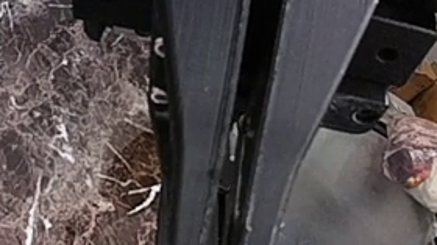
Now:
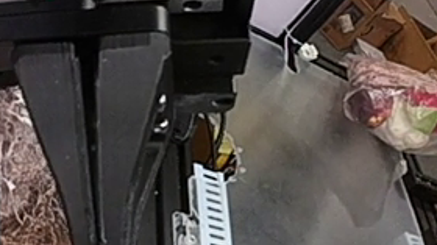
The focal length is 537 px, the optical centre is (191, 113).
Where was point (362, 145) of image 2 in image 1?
[398, 205]
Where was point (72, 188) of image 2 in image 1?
moved
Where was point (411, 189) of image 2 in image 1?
out of view
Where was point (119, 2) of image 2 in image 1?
moved
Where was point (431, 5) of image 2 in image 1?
out of view
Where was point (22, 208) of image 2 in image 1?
out of view
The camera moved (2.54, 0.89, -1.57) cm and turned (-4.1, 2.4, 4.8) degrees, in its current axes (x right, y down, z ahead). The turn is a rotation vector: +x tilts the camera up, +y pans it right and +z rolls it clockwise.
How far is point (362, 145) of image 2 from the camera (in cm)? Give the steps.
In image 1: (398, 205)
Lens distortion: too large to triangulate
Estimated depth ≈ 82.3 cm
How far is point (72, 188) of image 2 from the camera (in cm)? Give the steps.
In image 1: it moved, so can't triangulate
Estimated depth ≈ 14.9 cm
